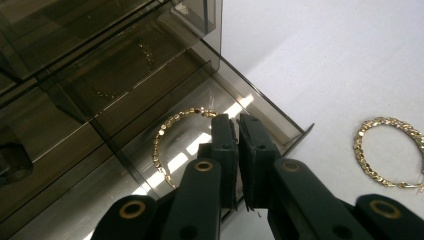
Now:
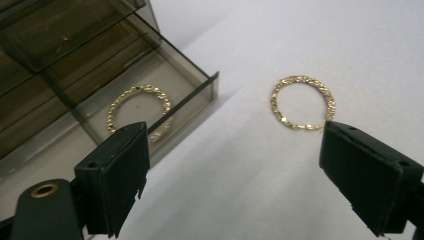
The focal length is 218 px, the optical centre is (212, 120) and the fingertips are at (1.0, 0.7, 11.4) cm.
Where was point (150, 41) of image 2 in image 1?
[209, 69]
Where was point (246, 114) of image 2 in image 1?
[327, 164]
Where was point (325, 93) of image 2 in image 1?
[419, 141]
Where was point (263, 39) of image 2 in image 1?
[336, 67]
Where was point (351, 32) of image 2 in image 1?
out of view
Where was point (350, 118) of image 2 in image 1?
out of view
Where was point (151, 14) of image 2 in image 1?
[219, 38]
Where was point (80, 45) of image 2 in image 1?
[134, 89]
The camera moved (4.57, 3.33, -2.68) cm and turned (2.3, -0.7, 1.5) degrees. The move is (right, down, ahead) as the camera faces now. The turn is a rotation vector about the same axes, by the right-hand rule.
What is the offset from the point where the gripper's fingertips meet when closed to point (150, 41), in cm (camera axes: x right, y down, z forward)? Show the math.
Match in image 1: (209, 69)
Lens distortion: small
Without the rotation = (209, 69) rotated by (-2.3, 0.7, -1.5) degrees = (210, 78)
Parallax in x = 210 − 150 = 60 px
Pixels from centre = 210 − 212 = -2 px
Depth = (focal length × move right − pixels from centre × move ahead) ÷ parallax = (218 × 4.57 − (-2) × (-2.68)) ÷ 60 = (996.26 − 5.36) ÷ 60 = 990.9 ÷ 60 = 16.5 cm
Right of the camera = (x − centre x) × depth ÷ focal length = (150 − 212) × 16.5 ÷ 218 = -4.7 cm
Down from the camera = (y − centre y) × depth ÷ focal length = (41 − 120) × 16.5 ÷ 218 = -6.0 cm
From the fingertips = (right, down, depth) − fingertips = (-4.7, -6.0, 16.5) − (1.0, 0.7, 11.4) = (-5.7, -6.7, 5.1) cm
Is that point where the fingertips would close? no
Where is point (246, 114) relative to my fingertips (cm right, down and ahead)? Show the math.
Match in image 1: (327, 164)
Lens distortion: small
Without the rotation = (327, 164) rotated by (-2.3, 0.7, -1.5) degrees = (333, 170)
Parallax in x = 333 − 246 = 87 px
Pixels from centre = 333 − 212 = 121 px
Depth = (focal length × move right − pixels from centre × move ahead) ÷ parallax = (218 × 4.57 − 121 × (-2.68)) ÷ 87 = (996.26 − (-324.28)) ÷ 87 = 1320.54 ÷ 87 = 15.2 cm
Right of the camera = (x − centre x) × depth ÷ focal length = (246 − 212) × 15.2 ÷ 218 = 2.4 cm
Down from the camera = (y − centre y) × depth ÷ focal length = (114 − 120) × 15.2 ÷ 218 = -0.4 cm
From the fingertips = (right, down, depth) − fingertips = (2.4, -0.4, 15.2) − (1.0, 0.7, 11.4) = (1.4, -1.1, 3.8) cm
Is that point where the fingertips would close? no
